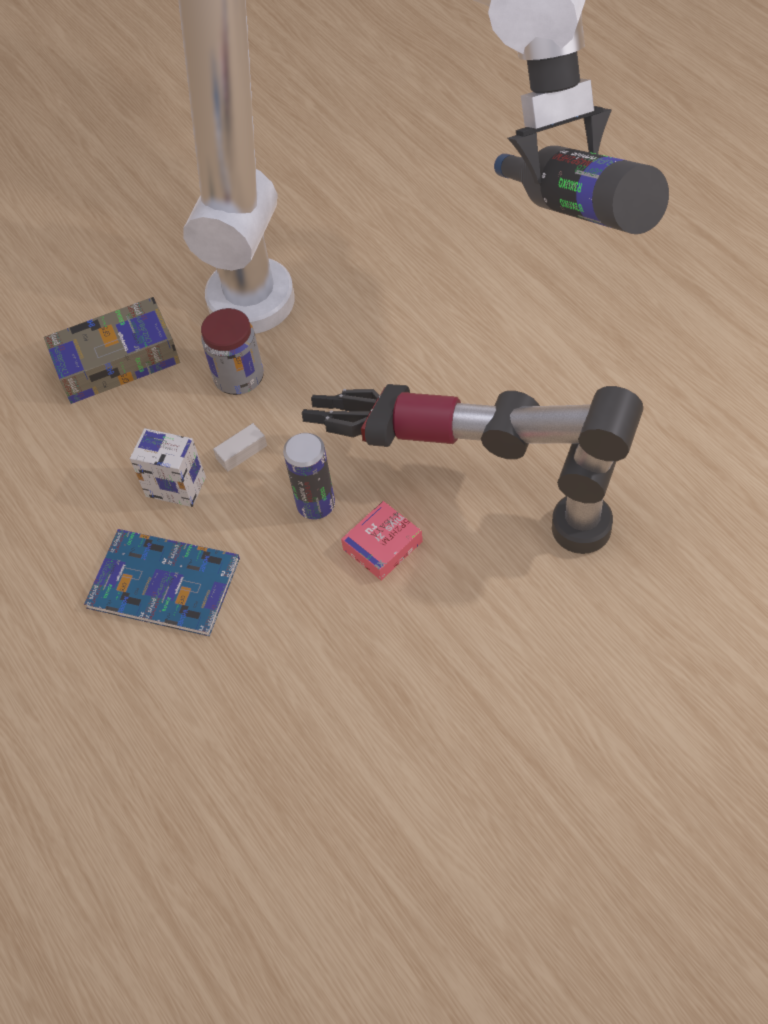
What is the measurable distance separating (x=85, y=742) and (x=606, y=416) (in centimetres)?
74.1

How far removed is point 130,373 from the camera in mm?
1831

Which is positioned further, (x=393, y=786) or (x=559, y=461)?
(x=559, y=461)

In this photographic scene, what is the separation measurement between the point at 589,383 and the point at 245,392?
19.31 inches

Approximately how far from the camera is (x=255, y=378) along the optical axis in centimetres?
180.1

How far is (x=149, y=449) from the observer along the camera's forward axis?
166.1cm

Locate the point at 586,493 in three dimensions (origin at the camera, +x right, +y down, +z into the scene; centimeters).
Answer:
(24.5, -2.2, 152.2)

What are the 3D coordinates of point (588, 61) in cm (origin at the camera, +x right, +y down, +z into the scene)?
(34.9, -76.8, 214.8)

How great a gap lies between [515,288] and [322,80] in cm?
58.3

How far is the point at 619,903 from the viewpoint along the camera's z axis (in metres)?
1.396

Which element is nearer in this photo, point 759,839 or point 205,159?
point 759,839

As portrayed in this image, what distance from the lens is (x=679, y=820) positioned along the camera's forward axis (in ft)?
4.726

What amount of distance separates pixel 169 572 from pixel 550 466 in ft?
1.740

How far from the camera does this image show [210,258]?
1.763 meters

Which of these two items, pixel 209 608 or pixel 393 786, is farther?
pixel 209 608

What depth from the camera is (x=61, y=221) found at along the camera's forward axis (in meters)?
2.034

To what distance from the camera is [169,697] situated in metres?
1.570
